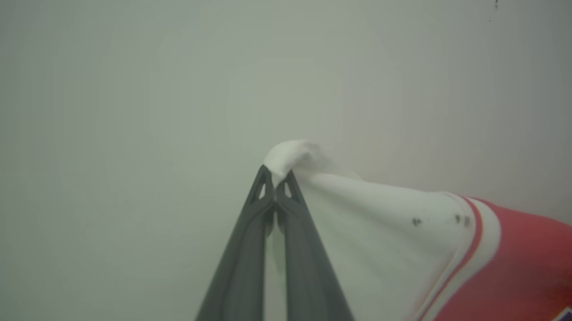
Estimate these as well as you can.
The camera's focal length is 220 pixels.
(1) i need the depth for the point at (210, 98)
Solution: The camera is 309 mm from the point at (210, 98).
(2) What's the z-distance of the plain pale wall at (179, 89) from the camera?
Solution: I'd estimate 298 mm.
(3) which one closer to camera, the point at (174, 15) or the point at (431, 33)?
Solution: the point at (174, 15)
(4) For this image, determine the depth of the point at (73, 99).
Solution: Close to 274 mm.
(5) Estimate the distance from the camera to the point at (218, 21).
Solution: I'd estimate 292 mm.
